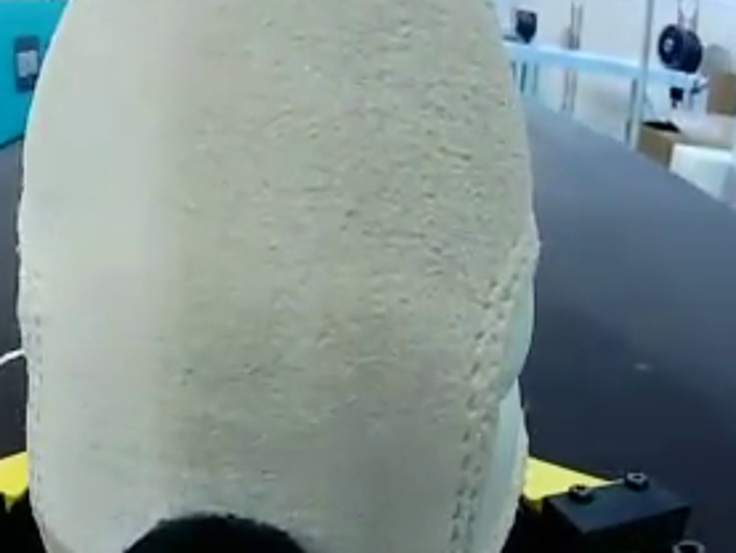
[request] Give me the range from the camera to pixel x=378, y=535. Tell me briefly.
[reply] In camera coordinates, pixel x=378, y=535 has a depth of 0.067 m.
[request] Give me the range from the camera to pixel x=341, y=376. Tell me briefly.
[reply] In camera coordinates, pixel x=341, y=376 has a depth of 0.065 m.
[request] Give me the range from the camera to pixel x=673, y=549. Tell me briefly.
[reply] In camera coordinates, pixel x=673, y=549 has a depth of 0.077 m.
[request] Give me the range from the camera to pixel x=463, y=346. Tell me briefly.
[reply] In camera coordinates, pixel x=463, y=346 has a depth of 0.068 m.
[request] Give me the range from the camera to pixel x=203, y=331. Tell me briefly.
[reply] In camera coordinates, pixel x=203, y=331 has a depth of 0.063 m.
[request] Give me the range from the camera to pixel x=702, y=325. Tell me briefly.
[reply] In camera coordinates, pixel x=702, y=325 has a depth of 0.233 m.
